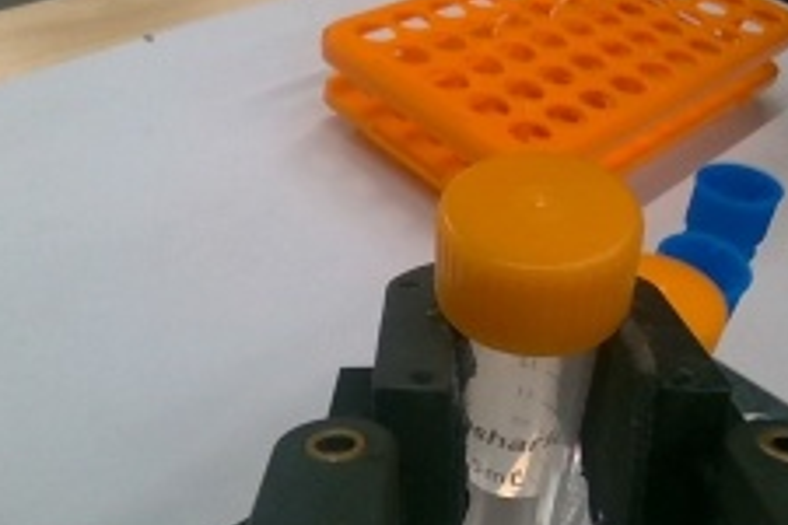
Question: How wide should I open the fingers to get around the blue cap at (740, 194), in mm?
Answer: ~14 mm

